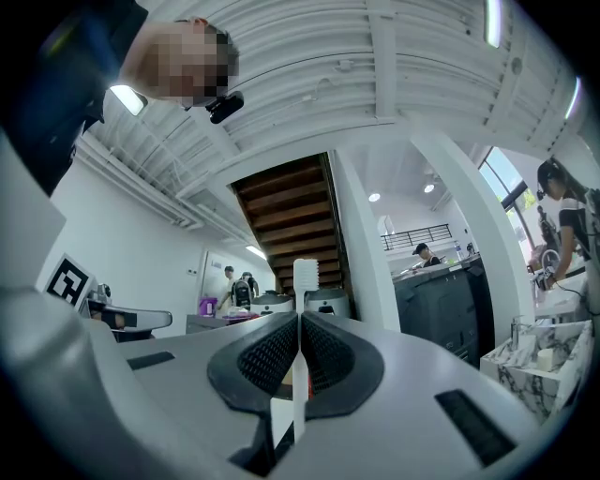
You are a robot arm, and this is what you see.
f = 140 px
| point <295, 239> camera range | 220 cm. |
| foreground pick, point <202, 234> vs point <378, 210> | Point <202, 234>. |
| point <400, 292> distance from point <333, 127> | 147 cm. |
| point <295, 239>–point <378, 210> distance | 559 cm. |
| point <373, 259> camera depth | 79 cm. |
